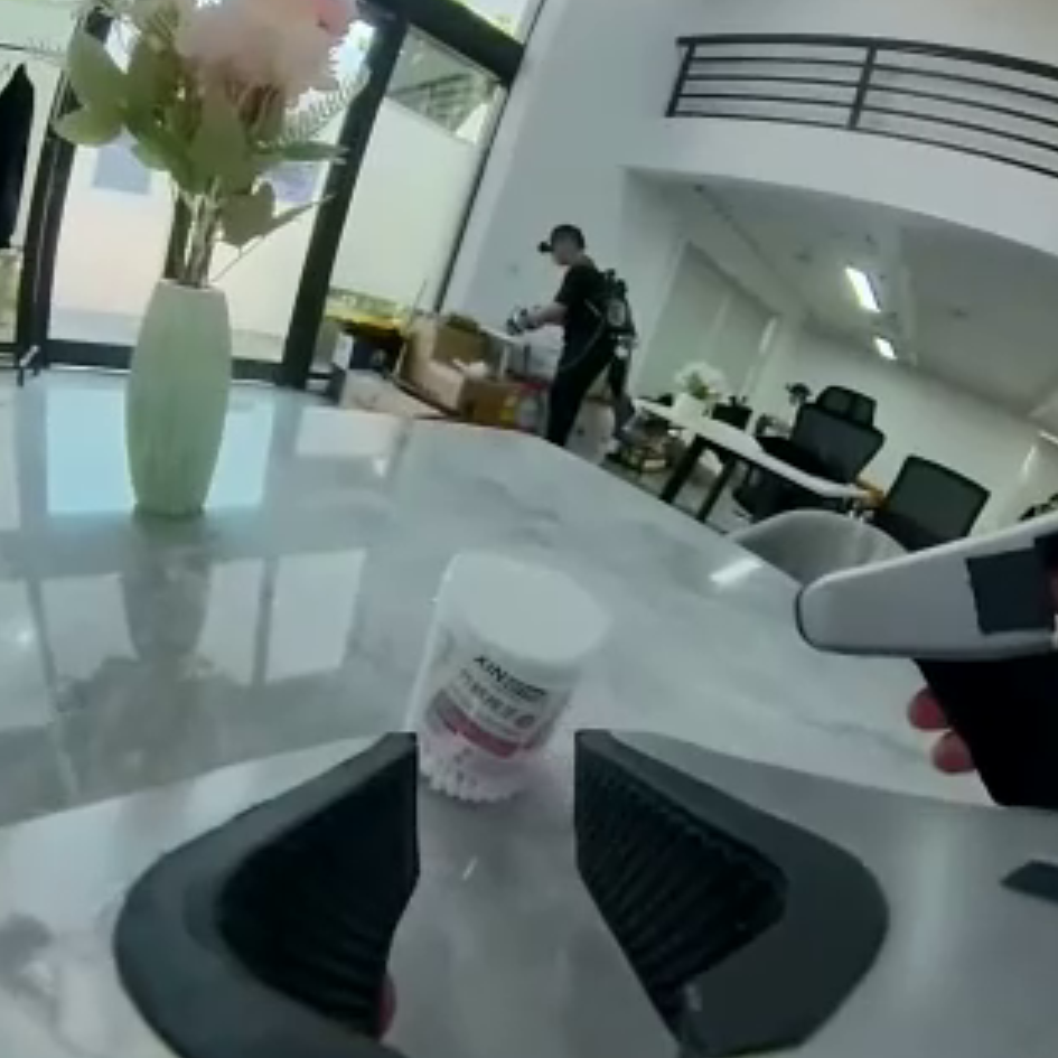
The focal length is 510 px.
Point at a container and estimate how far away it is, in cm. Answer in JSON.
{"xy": [508, 673], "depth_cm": 14.0}
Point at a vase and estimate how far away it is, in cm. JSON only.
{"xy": [179, 398], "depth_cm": 23.1}
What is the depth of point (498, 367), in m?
3.195
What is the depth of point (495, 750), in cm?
15.0
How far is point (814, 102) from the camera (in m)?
2.658
